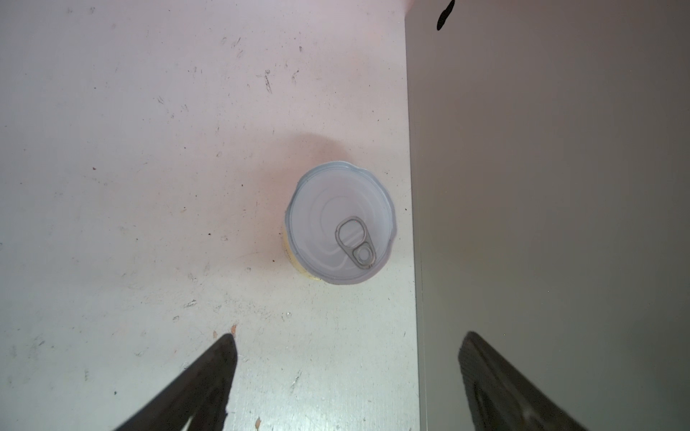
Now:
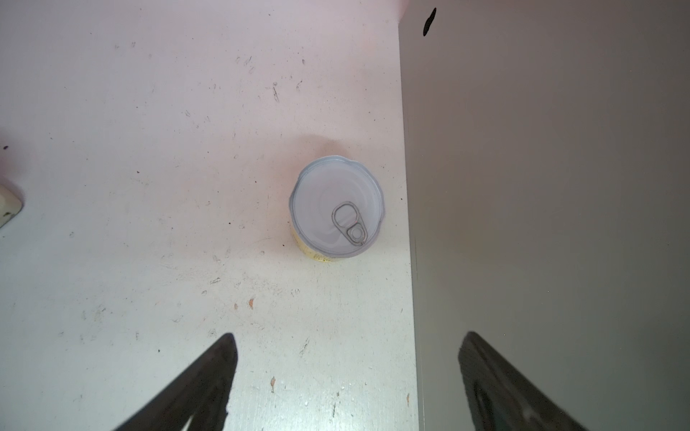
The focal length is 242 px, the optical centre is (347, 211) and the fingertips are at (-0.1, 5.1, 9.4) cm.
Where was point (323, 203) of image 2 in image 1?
[325, 217]
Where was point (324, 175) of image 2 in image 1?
[327, 184]
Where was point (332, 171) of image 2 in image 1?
[337, 179]
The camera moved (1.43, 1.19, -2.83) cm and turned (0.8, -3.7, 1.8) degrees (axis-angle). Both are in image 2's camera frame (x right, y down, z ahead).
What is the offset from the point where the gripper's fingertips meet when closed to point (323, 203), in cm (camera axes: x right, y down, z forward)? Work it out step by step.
Match in image 1: (325, 217)
Lens distortion: small
Corrected for the turn = (325, 217) rotated by (-0.8, 3.7, -1.8) degrees = (341, 221)
Shift in x = 341 − 323 = 18 px
Pixels from centre = 341 − 347 = -6 px
Depth = (focal length × move right − pixels from centre × move ahead) / shift = (242 × 1.43 − (-6) × (-2.83)) / 18 = (346.06 − 16.98) / 18 = 329.08 / 18 = 18.3 cm
Right of the camera = (x − centre x) × depth / focal length = (323 − 347) × 18.3 / 242 = -1.8 cm
Down from the camera = (y − centre y) × depth / focal length = (203 − 211) × 18.3 / 242 = -0.6 cm
From the fingertips = (right, down, depth) − fingertips = (-1.8, -0.6, 18.3) − (-0.1, 5.1, 9.4) = (-1.7, -5.7, 8.9) cm
Would closing now pinch that exact spot? no
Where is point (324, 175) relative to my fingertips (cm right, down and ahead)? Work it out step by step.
Match in image 1: (327, 184)
Lens distortion: small
Corrected for the turn = (327, 184) rotated by (-0.8, 3.7, -1.8) degrees = (342, 188)
Shift in x = 342 − 324 = 18 px
Pixels from centre = 342 − 347 = -5 px
Depth = (focal length × move right − pixels from centre × move ahead) / shift = (242 × 1.43 − (-5) × (-2.83)) / 18 = (346.06 − 14.15) / 18 = 331.91 / 18 = 18.4 cm
Right of the camera = (x − centre x) × depth / focal length = (324 − 347) × 18.4 / 242 = -1.7 cm
Down from the camera = (y − centre y) × depth / focal length = (175 − 211) × 18.4 / 242 = -2.7 cm
From the fingertips = (right, down, depth) − fingertips = (-1.7, -2.7, 18.4) − (-0.1, 5.1, 9.4) = (-1.6, -7.8, 9.0) cm
Would closing now pinch that exact spot? no
